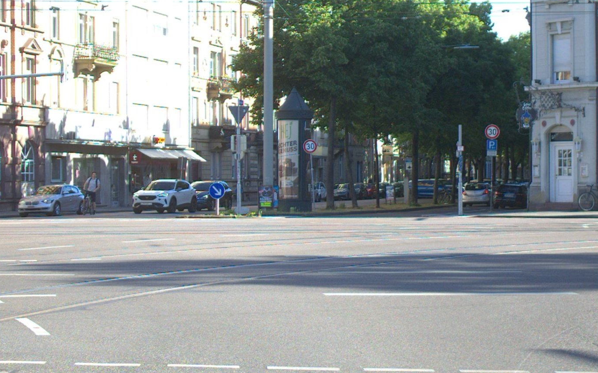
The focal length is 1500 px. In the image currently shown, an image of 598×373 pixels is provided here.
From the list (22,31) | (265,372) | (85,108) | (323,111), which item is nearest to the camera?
(265,372)

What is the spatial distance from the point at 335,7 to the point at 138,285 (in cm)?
4927

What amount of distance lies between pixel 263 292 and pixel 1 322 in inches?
164

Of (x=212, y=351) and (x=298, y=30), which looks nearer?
(x=212, y=351)

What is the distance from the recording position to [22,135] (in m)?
72.7

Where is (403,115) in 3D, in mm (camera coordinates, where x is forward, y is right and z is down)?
(79701, 5549, -3731)

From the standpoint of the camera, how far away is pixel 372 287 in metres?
18.1

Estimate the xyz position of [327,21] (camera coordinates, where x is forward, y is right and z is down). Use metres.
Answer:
(66.29, 1.26, -7.27)

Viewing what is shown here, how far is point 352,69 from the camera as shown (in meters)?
68.6

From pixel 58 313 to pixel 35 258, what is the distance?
8945mm

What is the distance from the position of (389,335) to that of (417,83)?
56.6 m

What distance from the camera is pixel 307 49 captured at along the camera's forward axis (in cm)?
6772

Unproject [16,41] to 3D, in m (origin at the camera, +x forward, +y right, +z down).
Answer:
(72.16, -13.65, -6.99)

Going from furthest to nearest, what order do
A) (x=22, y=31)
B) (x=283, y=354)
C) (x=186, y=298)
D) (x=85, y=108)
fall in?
1. (x=85, y=108)
2. (x=22, y=31)
3. (x=186, y=298)
4. (x=283, y=354)

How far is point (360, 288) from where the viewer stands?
17.8m

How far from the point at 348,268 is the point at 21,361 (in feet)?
34.2

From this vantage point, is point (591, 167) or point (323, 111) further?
point (323, 111)

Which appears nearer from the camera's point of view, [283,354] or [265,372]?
[265,372]

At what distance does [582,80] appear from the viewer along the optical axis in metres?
58.7

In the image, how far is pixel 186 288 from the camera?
17.5 metres

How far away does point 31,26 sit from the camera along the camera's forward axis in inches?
2892

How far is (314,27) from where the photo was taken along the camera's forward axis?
67.4 m

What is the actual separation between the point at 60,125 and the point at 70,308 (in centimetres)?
6233
